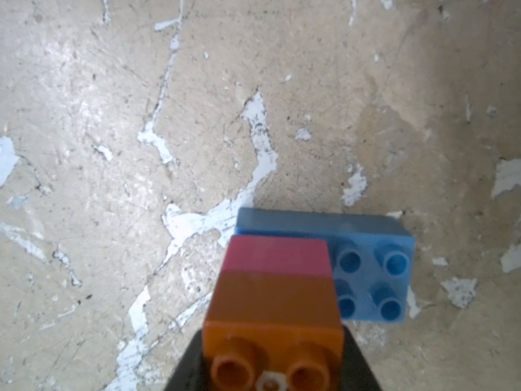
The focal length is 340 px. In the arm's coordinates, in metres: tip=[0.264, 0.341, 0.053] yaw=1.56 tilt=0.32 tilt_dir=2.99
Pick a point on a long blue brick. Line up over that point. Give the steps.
Long blue brick: pixel (370, 242)
Spot straight below the gripper: (268, 347)
Error right in the picture ≈ 0.037 m
Error up in the picture ≈ 0.018 m
Picture right, in the arm's axes = (cos(yaw), sin(yaw)) = (cos(1.56), sin(1.56)) = (0.011, 1.000)
Picture up, in the arm's axes = (-sin(yaw), cos(yaw)) = (-1.000, 0.011)
Move = error right * picture right + error up * picture up = 0.037 * (0.011, 1.000) + 0.018 * (-1.000, 0.011) = (-0.018, 0.037) m
New position = tip + move = (0.264, 0.341) + (-0.018, 0.037) = (0.246, 0.378) m
Distance to move = sqrt((-0.018)^2 + 0.037^2) = 0.041 m
Lined up already (within 0.02 m)? 0.041 >= 0.02, so no
